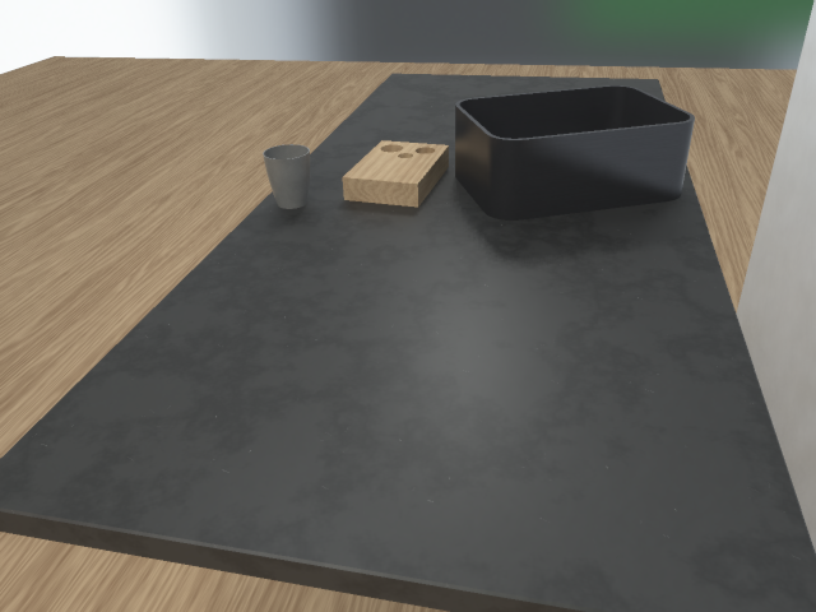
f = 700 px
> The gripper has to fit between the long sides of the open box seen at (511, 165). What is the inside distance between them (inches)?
Around 8.6 inches.
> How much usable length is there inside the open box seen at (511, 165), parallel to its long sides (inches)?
Around 12.1 inches.
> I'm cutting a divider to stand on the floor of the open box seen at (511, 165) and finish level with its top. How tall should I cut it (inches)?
Around 4.5 inches.
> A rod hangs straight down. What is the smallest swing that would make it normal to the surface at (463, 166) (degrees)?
Around 90°.
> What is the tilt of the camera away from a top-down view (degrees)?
Around 59°.
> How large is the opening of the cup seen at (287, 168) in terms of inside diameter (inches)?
Around 2.6 inches.
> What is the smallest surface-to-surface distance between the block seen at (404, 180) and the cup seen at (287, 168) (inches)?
Around 1.9 inches.
